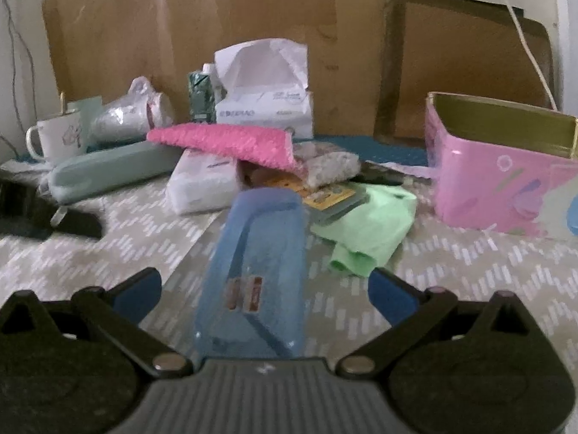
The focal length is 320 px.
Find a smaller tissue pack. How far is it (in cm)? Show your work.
Position in the image: (204, 182)
Edge pixels: (167, 184), (239, 174)
Apparent span = √((239 - 167)² + (184 - 174)²) = 73 px
Actual span ≈ 6.0 cm
Distance from the camera = focal length · actual span / apparent span = 320 · 6.0 / 73 = 26.3 cm
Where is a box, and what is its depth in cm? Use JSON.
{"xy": [516, 168], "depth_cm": 16.0}
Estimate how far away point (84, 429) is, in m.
0.035
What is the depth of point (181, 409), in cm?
4.4
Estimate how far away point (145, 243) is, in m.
0.218
